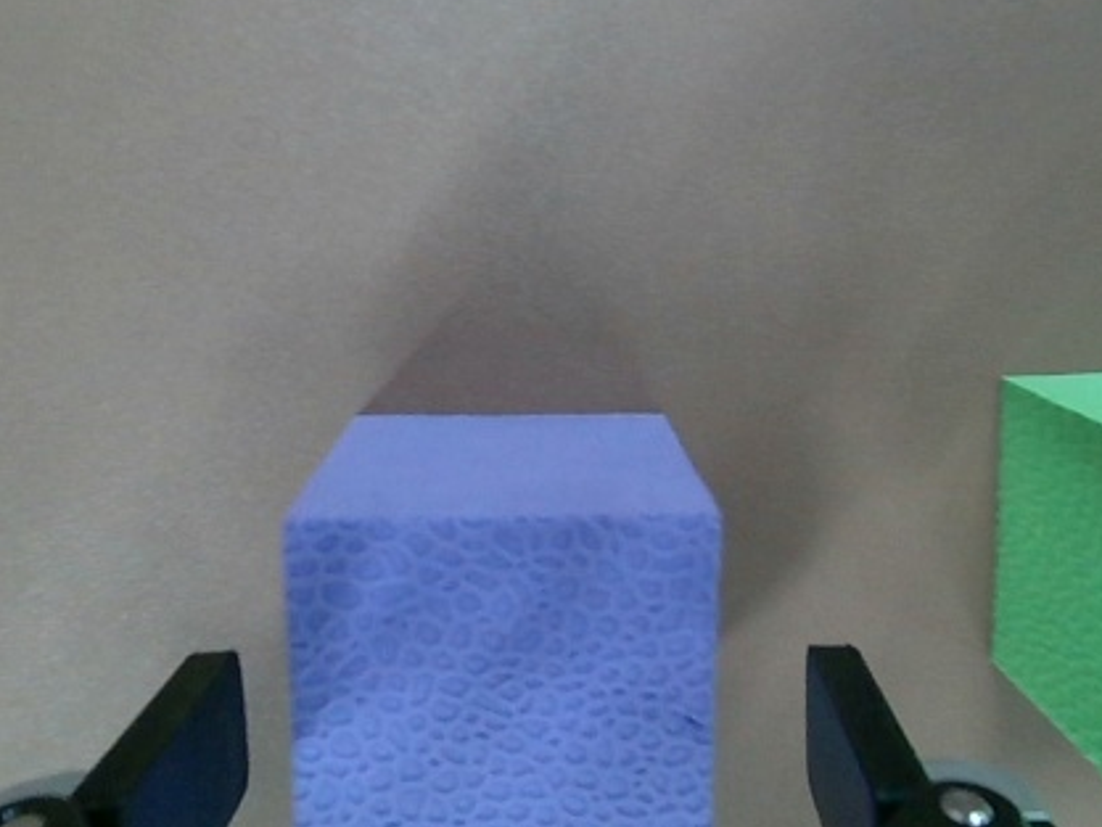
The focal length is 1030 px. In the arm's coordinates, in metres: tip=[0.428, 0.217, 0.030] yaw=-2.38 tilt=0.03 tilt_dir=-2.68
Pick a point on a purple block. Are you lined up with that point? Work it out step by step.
Purple block: at (500, 574)
Spot straight below the gripper: (524, 672)
Offset right in the picture ≈ -0.002 m
Offset up in the picture ≈ 0.025 m
Picture right, in the arm's axes = (cos(yaw), sin(yaw)) = (cos(-2.38), sin(-2.38)) = (-0.724, -0.690)
Picture up, in the arm's axes = (-sin(yaw), cos(yaw)) = (0.690, -0.724)
Move = offset right * picture right + offset up * picture up = -0.002 * (-0.724, -0.690) + 0.025 * (0.690, -0.724) = (0.019, -0.017) m
Target = tip + move = (0.428, 0.217) + (0.019, -0.017) = (0.447, 0.200) m
Length of the move = sqrt(0.019^2 + (-0.017)^2) = 0.025 m
Lined up (within 0.02 m)? 0.025 >= 0.02, so no
